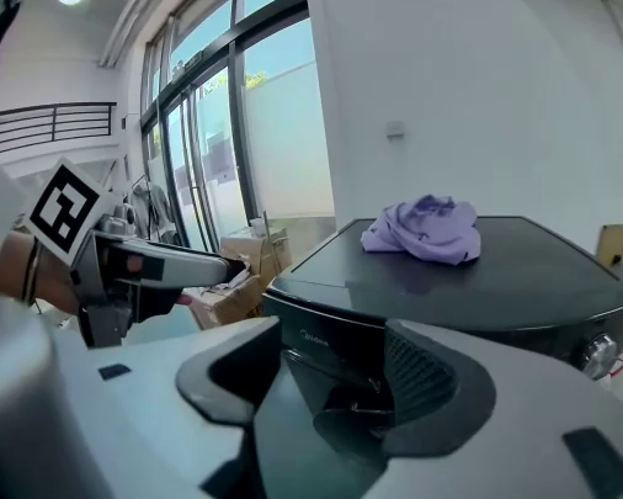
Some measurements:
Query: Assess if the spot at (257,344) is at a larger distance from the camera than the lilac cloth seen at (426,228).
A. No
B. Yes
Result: A. No
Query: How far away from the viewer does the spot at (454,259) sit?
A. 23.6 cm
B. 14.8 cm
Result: A. 23.6 cm
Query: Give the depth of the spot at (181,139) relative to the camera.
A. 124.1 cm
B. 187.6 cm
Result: B. 187.6 cm
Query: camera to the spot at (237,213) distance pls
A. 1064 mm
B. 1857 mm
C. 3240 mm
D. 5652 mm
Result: B. 1857 mm
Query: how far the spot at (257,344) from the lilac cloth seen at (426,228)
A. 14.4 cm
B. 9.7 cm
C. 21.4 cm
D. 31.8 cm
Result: D. 31.8 cm
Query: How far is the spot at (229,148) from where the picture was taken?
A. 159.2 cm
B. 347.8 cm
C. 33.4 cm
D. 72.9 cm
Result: A. 159.2 cm
